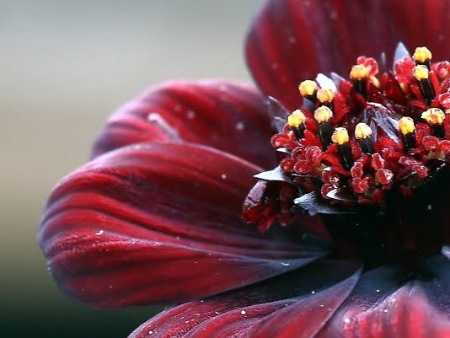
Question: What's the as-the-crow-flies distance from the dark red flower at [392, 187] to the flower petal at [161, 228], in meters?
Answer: My estimate is 0.014 m.

